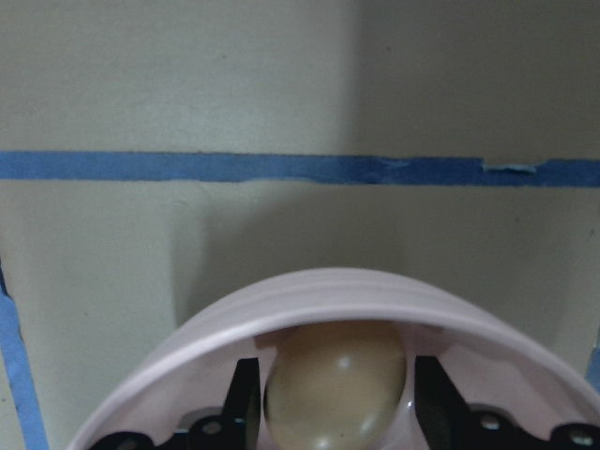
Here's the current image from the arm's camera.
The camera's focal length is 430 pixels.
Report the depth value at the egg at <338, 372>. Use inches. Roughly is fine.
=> 5 inches
